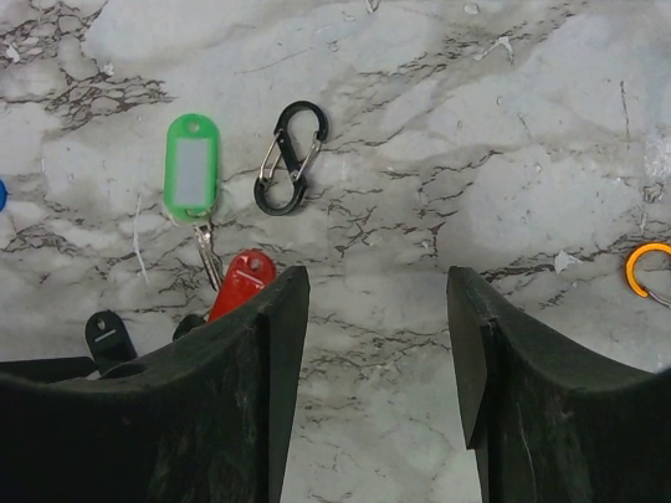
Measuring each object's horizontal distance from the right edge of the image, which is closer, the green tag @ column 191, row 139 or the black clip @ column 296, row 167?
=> the black clip
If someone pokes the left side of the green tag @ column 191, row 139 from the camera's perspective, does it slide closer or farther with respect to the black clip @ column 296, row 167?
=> closer
